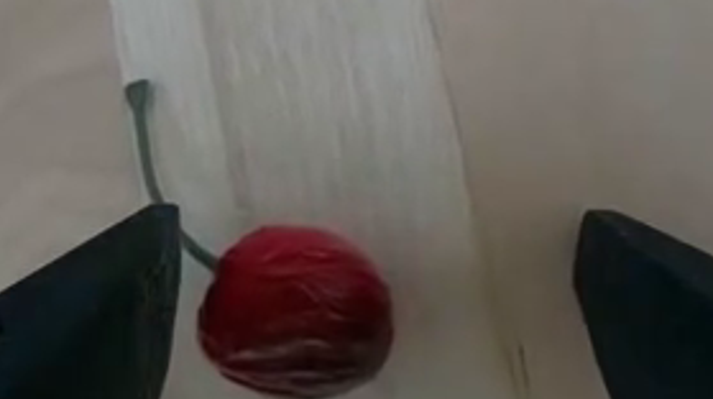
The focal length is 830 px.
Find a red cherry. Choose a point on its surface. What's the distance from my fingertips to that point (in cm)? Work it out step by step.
Where the fingertips would meet: at (385, 242), depth: about 11.0 cm
Red cherry: at (295, 308), depth: about 10.0 cm
Ahead = object depth - fingertip depth = 10.0 - 11.0 = -1.0 cm
Right of the fingertips: about -1.2 cm
Down from the fingertips: about 0.6 cm
Distance = sqrt(ahead^2 + right^2 + down^2) = sqrt((-1.0)^2 + (-1.2)^2 + 0.6^2) = 1.7 cm
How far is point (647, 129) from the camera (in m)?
0.11
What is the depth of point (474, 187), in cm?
11.2
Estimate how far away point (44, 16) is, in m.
0.13
